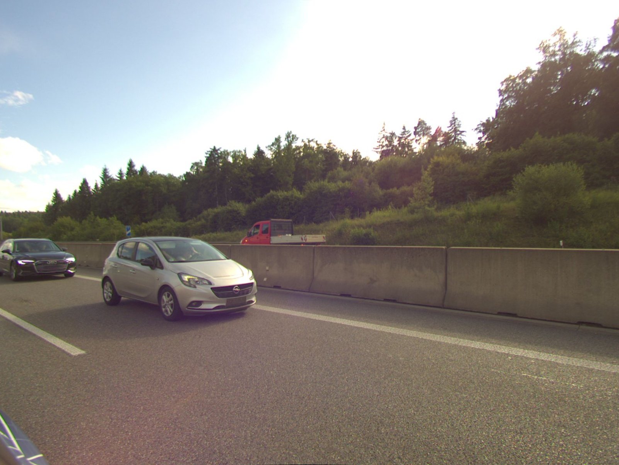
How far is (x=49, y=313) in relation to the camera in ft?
25.3

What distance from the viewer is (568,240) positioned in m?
23.9

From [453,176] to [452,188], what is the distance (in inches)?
61.7

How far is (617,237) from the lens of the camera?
22420 millimetres

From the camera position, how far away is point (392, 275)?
8.42 meters

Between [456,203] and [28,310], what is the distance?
3672 cm

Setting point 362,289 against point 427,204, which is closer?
point 362,289

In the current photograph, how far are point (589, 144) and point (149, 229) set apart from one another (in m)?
71.9

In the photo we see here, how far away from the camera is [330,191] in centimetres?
4783

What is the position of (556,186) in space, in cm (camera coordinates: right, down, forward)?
(1587, -285, 2479)

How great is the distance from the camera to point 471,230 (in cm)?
2848

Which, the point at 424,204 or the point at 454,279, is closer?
the point at 454,279

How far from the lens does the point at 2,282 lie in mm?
13796

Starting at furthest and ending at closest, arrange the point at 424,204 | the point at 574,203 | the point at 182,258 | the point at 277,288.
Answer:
the point at 424,204, the point at 574,203, the point at 277,288, the point at 182,258

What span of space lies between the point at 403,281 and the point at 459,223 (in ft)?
80.4

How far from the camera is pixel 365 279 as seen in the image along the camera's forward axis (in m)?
8.87

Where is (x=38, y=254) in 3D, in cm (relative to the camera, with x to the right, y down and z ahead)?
(-1004, 79, 1430)

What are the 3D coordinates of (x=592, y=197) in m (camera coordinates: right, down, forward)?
(18.97, -2.30, 25.81)

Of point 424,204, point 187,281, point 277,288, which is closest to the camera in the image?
point 187,281

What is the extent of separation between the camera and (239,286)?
7.19m

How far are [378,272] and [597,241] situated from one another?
2091 cm

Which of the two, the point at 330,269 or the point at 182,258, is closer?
the point at 182,258

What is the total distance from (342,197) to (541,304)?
4083 centimetres
